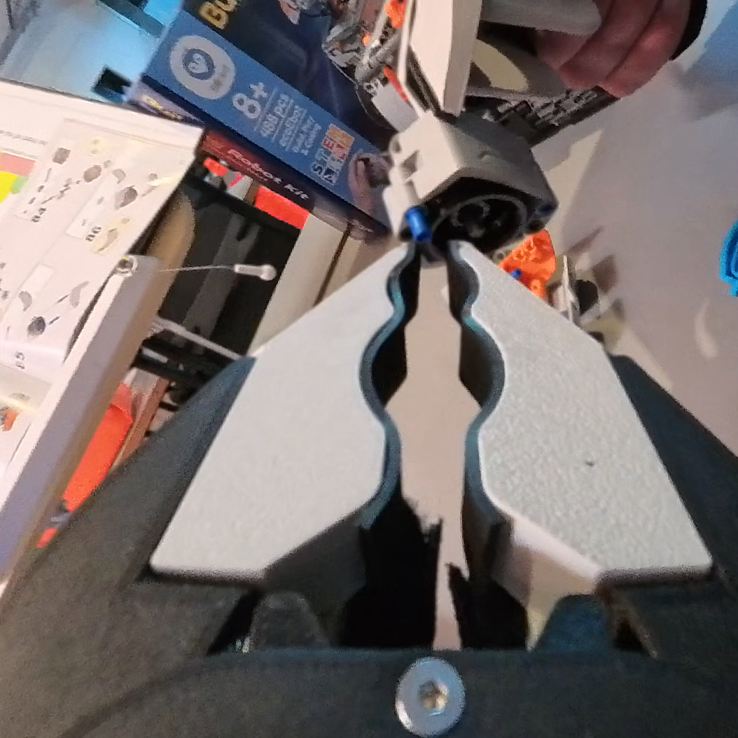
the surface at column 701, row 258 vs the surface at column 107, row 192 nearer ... The surface at column 701, row 258
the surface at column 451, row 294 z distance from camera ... 12.6 cm
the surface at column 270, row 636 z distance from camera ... 6.2 cm
